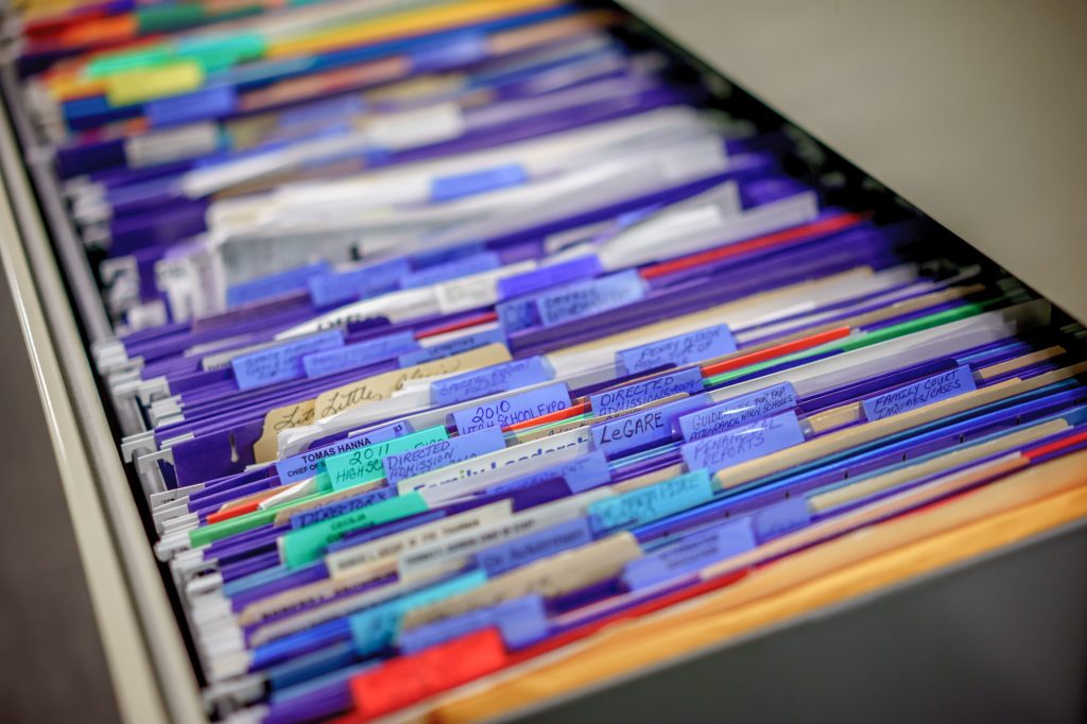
1. farther from camera: the surface at 255,41 or the purple hanging folder at pixel 692,298?
surface at 255,41
2. i need the depth for the red file tab at pixel 426,673
In cm, please. Number only.
51.8
3. What is the depth value of the handwritten label at pixel 541,579, in cm? Number only.
54.2
4. How far are the red file tab at pixel 426,673 and the label reading truancy reports at pixel 743,443 from each other, in cm? Number only.
15.5
5. How far is the surface at 814,116 away from the purple hanging folder at pixel 692,298, in cm? Number only.
9.6
6. For this image, determine the depth of the label reading truancy reports at pixel 743,443. In cm, please. Number only.
58.3
